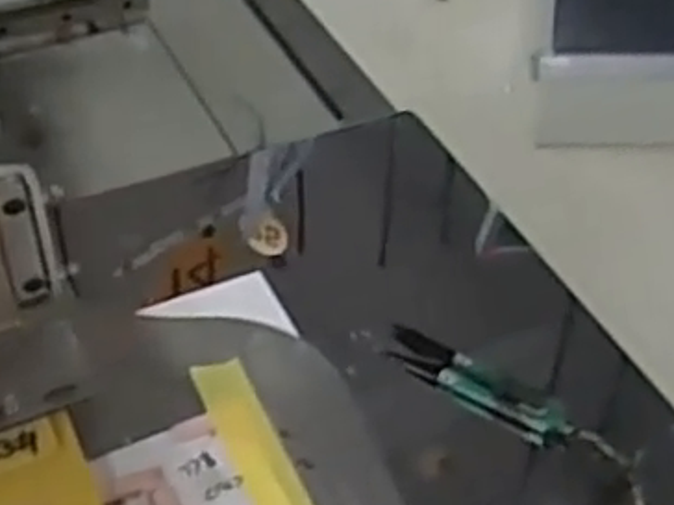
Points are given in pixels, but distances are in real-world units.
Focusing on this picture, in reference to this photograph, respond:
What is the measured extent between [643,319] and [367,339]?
0.560ft

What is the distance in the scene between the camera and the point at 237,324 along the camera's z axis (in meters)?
0.571

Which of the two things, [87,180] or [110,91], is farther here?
[110,91]

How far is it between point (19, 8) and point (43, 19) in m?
0.018

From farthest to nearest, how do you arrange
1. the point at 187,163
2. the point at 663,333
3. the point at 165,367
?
the point at 187,163, the point at 663,333, the point at 165,367

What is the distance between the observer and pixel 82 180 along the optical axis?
25.36 inches

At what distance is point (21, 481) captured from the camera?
1.560ft

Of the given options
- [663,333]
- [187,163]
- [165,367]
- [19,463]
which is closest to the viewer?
[19,463]

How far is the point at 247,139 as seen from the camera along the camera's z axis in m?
0.687

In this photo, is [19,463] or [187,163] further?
[187,163]

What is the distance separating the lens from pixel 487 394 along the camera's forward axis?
0.535m

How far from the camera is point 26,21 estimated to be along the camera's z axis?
2.262 feet

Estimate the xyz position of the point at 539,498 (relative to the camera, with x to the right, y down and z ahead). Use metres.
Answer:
(0.096, 0.115, 0.499)

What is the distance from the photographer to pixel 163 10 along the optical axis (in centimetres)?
81.3

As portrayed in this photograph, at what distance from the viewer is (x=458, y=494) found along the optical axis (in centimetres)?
50.0

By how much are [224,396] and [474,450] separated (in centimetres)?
12.5

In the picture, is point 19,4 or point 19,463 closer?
point 19,463

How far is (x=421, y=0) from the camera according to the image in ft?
2.772

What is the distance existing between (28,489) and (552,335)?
0.288 meters

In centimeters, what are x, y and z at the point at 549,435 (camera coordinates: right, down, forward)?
(10.5, 9.0, 52.0)

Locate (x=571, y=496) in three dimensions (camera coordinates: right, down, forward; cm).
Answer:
(11.1, 11.5, 49.9)

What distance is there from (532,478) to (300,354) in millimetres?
134

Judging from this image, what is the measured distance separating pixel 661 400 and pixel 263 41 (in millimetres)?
404
